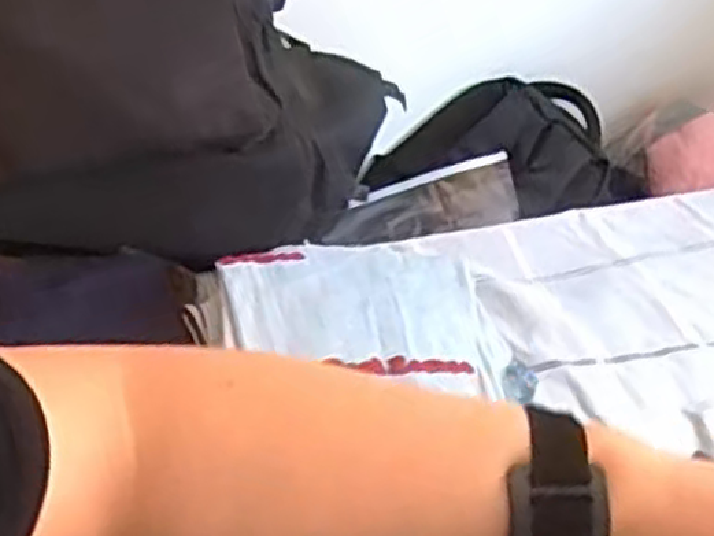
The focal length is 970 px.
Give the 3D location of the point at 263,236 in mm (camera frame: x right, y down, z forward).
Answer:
(-110, -39, 1149)

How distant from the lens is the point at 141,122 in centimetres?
107.2

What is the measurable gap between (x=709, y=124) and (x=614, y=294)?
0.505 metres

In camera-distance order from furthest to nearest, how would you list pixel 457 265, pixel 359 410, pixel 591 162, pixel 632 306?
pixel 591 162 > pixel 632 306 > pixel 457 265 > pixel 359 410

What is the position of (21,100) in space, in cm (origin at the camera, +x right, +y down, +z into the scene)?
(-37.4, -18.7, 107.6)

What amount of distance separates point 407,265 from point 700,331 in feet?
1.365

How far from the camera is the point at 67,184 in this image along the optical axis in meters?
1.067

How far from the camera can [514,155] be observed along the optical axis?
1489mm

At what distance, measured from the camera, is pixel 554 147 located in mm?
1495

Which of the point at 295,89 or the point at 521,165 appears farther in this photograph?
the point at 521,165

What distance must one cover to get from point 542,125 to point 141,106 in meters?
0.678

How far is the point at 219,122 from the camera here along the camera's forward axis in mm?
1071

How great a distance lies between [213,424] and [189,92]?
796 millimetres

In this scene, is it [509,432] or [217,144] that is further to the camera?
[217,144]

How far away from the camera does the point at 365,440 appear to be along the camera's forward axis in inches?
13.69

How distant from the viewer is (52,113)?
1076 millimetres

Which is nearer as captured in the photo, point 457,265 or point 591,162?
point 457,265

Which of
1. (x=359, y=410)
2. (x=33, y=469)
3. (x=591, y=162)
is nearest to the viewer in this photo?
(x=33, y=469)

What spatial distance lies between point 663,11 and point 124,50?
1148 millimetres

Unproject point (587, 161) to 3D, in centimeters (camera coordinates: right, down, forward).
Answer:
(35.3, -16.6, 147.9)

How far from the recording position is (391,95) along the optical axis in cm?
125.9

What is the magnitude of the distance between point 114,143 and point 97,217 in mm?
88

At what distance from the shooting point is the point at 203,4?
3.693 feet
